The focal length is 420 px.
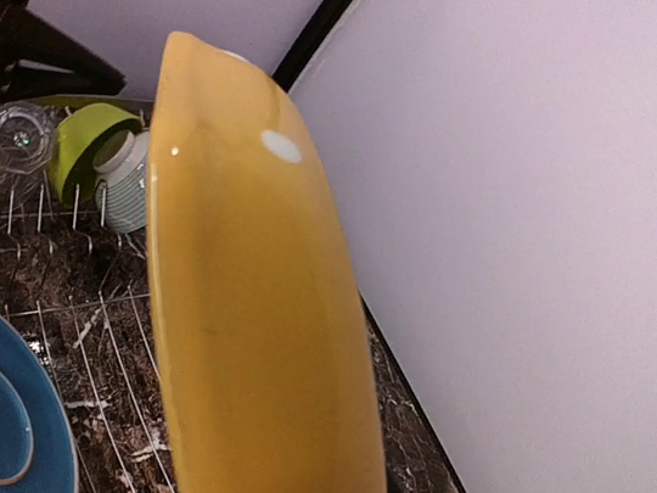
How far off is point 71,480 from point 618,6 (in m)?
0.679

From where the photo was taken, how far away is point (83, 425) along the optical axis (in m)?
0.281

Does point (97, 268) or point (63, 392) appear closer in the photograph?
point (63, 392)

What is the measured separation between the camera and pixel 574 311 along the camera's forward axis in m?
0.409

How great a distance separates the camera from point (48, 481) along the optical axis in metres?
0.194

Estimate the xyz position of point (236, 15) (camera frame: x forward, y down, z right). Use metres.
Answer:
(0.571, -0.361, -0.140)

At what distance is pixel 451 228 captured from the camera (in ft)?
1.697

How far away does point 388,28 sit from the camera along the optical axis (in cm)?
56.9

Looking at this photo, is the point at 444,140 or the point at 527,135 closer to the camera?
the point at 527,135

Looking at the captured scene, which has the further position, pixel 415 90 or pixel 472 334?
pixel 415 90

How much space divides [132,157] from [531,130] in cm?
42.7

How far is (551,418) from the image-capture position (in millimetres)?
421

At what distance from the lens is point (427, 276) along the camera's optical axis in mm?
545

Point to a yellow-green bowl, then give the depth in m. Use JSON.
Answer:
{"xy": [83, 150], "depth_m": 0.301}

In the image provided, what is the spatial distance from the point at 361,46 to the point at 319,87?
106mm

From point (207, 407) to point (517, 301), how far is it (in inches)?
18.76

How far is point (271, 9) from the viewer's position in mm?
594

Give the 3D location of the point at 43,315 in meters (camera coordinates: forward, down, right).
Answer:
(0.313, 0.061, -0.258)
